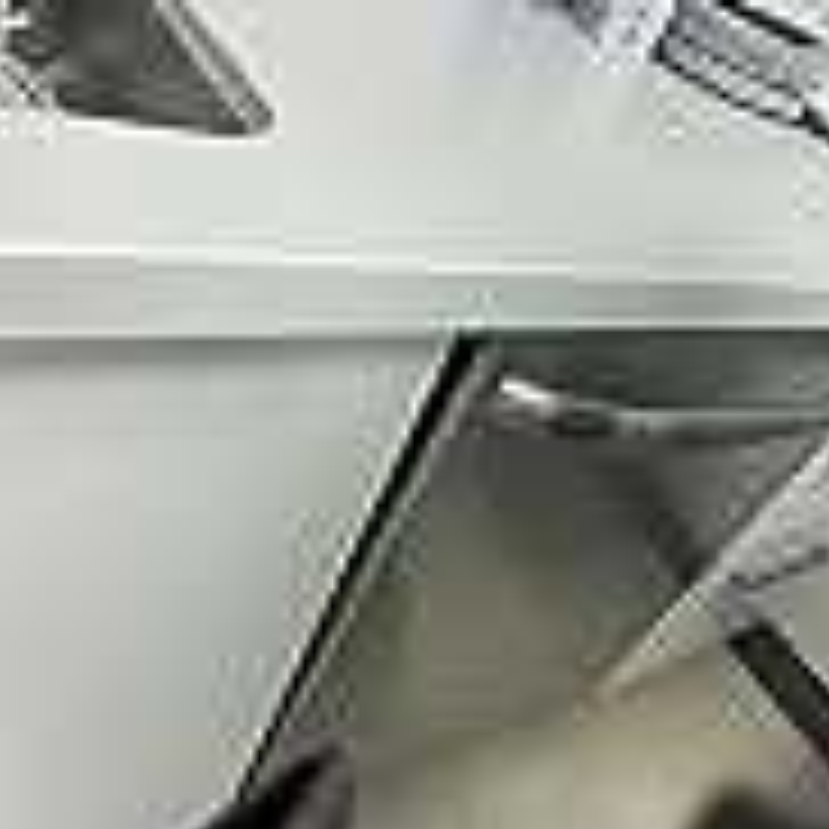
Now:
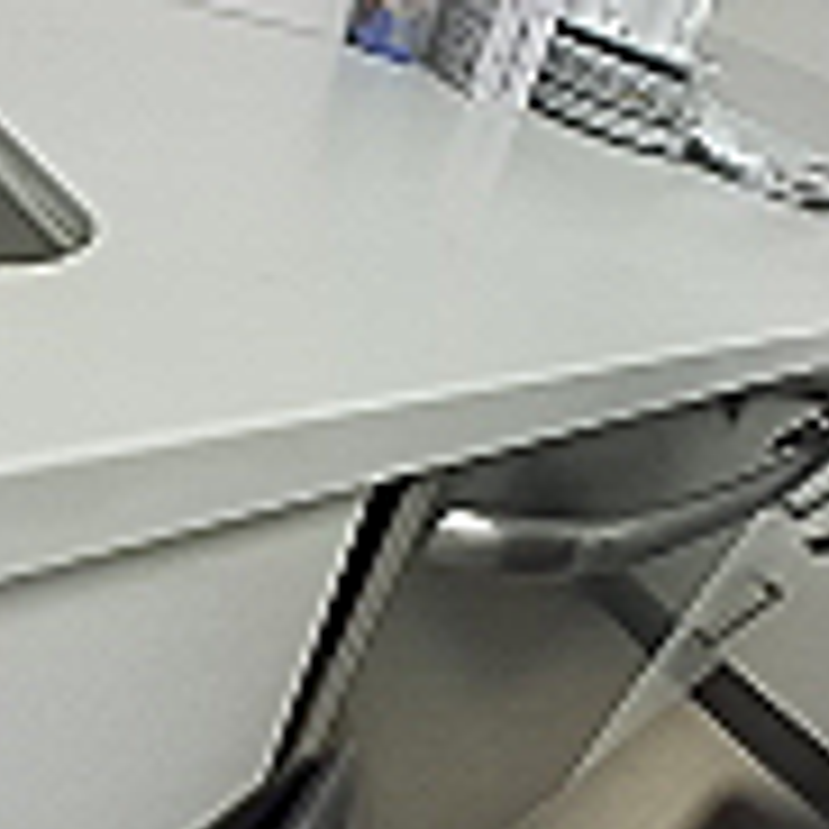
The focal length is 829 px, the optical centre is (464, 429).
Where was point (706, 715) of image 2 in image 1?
[742, 668]
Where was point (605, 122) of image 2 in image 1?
[732, 85]
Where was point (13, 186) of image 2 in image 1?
[210, 76]
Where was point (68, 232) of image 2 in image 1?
[250, 116]
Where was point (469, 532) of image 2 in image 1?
[526, 399]
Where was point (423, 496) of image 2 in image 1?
[490, 358]
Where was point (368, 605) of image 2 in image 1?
[436, 446]
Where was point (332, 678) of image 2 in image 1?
[400, 504]
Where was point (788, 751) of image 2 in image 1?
[811, 710]
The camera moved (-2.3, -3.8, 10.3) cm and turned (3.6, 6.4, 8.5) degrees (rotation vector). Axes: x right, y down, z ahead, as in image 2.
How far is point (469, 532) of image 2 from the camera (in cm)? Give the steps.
In image 1: (526, 399)
Lens distortion: small
With the camera's turn undone = (526, 399) rotated by (-3.6, -6.4, -8.5) degrees = (432, 449)
Disparity in y = 449 - 532 = -83 px
Pixels from centre = 449 - 429 = 20 px
Depth = (focal length · move down - pixels from centre · move ahead) / disparity = (829 · (-3.8) - 20 · 10.3) / (-83) = (-3150.2 - 206) / (-83) = -3356.2 / (-83) = 40.4 cm
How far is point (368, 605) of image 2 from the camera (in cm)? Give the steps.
In image 1: (436, 446)
Lens distortion: small
With the camera's turn undone = (436, 446) rotated by (-3.6, -6.4, -8.5) degrees = (349, 509)
Disparity in y = 509 - 605 = -96 px
Pixels from centre = 509 - 429 = 80 px
Depth = (focal length · move down - pixels from centre · move ahead) / disparity = (829 · (-3.8) - 80 · 10.3) / (-96) = (-3150.2 - 824) / (-96) = -3974.2 / (-96) = 41.4 cm
